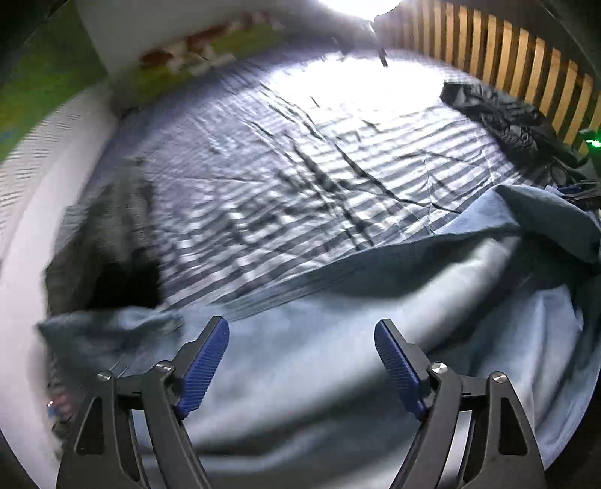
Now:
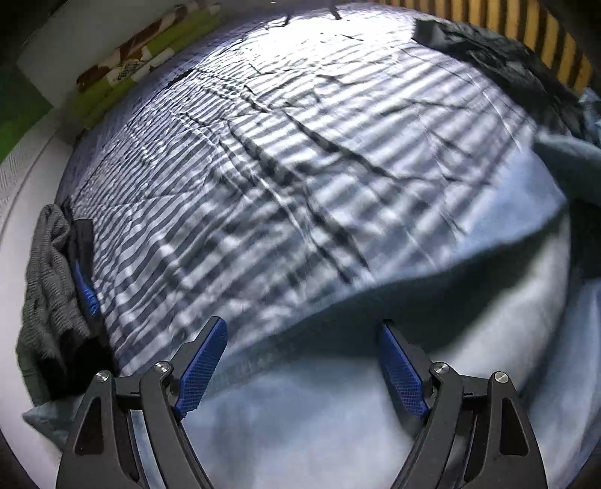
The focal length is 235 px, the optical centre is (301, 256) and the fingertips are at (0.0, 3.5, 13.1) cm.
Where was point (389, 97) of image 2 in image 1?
[408, 146]
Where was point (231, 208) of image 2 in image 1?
[292, 198]
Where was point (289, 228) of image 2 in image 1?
[329, 216]
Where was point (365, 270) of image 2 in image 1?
[370, 246]
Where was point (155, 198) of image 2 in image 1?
[227, 180]
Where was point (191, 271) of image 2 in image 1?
[255, 232]
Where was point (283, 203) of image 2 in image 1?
[327, 202]
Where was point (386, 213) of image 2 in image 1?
[390, 218]
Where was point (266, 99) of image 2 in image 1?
[322, 130]
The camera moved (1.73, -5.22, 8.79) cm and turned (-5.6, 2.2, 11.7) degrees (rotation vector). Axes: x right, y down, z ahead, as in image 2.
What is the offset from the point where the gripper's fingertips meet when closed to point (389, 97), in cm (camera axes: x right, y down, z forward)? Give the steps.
Same point in image 1: (408, 146)
Lens distortion: large, but it has little effect on this depth
Without the rotation = (408, 146) rotated by (5.6, -2.2, -11.7) degrees = (375, 99)
Disparity in x = 375 − 389 = -14 px
Pixels from centre = 375 − 301 = 74 px
Depth = (focal length × move right − pixels from centre × move ahead) / disparity = (235 × 1.73 − 74 × 8.79) / (-14) = (406.55 − 650.46) / (-14) = -243.91 / (-14) = 17.4 cm
Right of the camera ≈ 8.5 cm
Down from the camera ≈ -15.2 cm
Offset = (right, down, depth) − fingertips = (8.5, -15.2, 17.4) − (0.0, 3.5, 13.1) = (8.5, -18.7, 4.3) cm
Would the fingertips close on that exact spot? no
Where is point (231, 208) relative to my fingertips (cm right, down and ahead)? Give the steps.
Same point in image 1: (292, 198)
Lens distortion: too large to triangulate
Depth ≈ 17.9 cm
Right of the camera ≈ -5.6 cm
Down from the camera ≈ -3.8 cm
Offset = (right, down, depth) − fingertips = (-5.6, -3.8, 17.9) − (0.0, 3.5, 13.1) = (-5.6, -7.3, 4.8) cm
Would the fingertips close on that exact spot? no
